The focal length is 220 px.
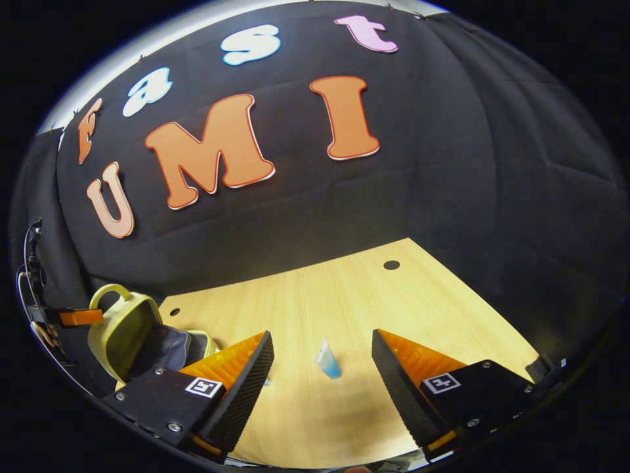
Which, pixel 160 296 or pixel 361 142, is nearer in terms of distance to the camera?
pixel 361 142

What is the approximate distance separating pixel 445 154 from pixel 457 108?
205 millimetres

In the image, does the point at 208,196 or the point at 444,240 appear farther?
the point at 444,240

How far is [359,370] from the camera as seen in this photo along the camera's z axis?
0.314 metres

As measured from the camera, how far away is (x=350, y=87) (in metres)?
0.456

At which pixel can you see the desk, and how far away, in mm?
(322, 296), 568 mm

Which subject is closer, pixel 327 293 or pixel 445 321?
pixel 445 321

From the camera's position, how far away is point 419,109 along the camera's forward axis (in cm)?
50.0

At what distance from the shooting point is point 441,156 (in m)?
0.582

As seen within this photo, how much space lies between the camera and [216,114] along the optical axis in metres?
0.447

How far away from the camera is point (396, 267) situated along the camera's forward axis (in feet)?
1.949

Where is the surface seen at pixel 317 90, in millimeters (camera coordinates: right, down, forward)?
(6, -462, 454)

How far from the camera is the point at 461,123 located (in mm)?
469

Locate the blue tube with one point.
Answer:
[327, 360]

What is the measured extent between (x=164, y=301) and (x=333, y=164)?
0.933m

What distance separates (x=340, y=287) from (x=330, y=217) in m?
0.246

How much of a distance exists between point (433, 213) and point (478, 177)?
24.0 centimetres

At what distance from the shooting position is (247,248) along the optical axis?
68.1 centimetres

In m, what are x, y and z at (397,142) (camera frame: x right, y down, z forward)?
(0.253, -0.329, 0.558)
